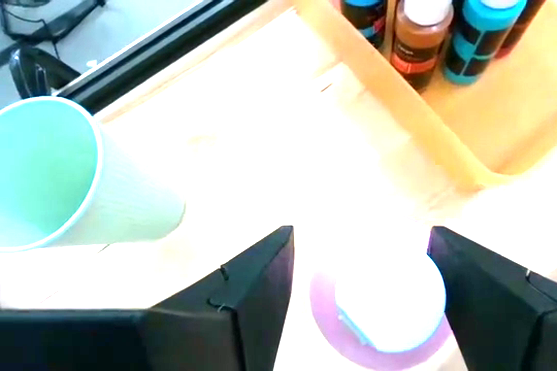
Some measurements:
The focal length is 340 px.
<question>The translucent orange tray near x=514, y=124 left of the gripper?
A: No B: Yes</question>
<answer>A</answer>
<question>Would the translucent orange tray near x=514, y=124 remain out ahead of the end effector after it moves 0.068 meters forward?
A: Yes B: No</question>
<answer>A</answer>
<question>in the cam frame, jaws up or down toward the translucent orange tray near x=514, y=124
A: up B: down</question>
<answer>A</answer>
